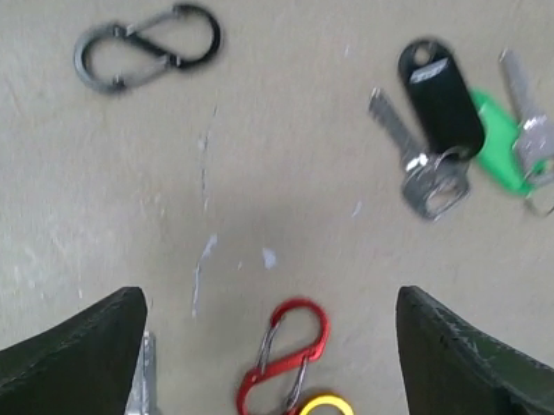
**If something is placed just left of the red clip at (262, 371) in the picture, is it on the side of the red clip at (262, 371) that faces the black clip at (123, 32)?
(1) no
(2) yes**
2

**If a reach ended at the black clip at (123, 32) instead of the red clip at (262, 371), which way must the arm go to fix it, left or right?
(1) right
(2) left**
1

